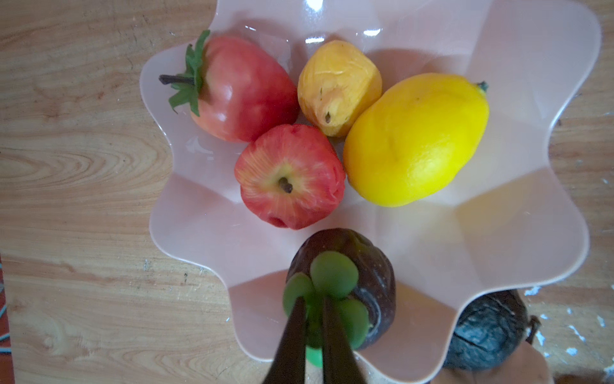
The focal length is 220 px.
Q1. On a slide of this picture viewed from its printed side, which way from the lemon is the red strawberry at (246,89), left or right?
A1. left

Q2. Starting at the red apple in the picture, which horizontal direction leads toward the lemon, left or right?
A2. right

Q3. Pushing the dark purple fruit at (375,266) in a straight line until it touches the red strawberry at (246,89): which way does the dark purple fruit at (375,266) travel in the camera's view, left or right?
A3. left

